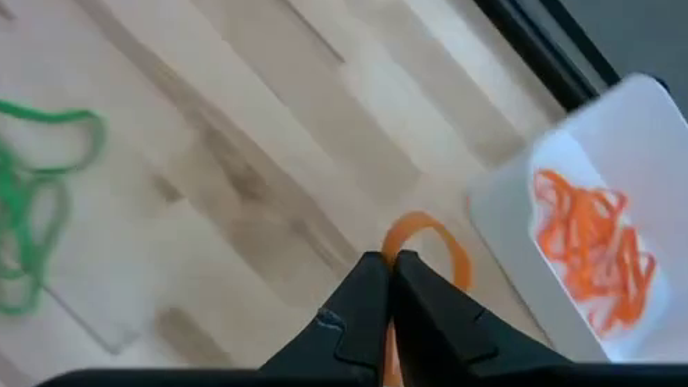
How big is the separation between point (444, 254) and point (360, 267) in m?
0.24

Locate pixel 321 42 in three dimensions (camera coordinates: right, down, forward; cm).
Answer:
(-1.6, -10.7, 32.3)

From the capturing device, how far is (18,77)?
264mm

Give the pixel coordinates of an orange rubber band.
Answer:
[428,247]

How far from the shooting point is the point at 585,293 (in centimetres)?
33.4

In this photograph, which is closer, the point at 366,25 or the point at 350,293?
the point at 350,293

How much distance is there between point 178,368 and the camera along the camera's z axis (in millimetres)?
258

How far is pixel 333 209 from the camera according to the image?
30.2 cm

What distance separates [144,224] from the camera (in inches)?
10.55

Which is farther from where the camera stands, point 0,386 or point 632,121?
point 632,121

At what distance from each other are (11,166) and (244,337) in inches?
6.38

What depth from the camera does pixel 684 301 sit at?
1.146ft

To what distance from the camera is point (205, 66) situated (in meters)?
0.30

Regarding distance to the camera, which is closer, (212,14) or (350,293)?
(350,293)

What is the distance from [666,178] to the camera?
32.5cm

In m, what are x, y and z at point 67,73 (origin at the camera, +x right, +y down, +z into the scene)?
(-0.164, -0.072, 0.272)

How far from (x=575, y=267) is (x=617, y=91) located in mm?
132
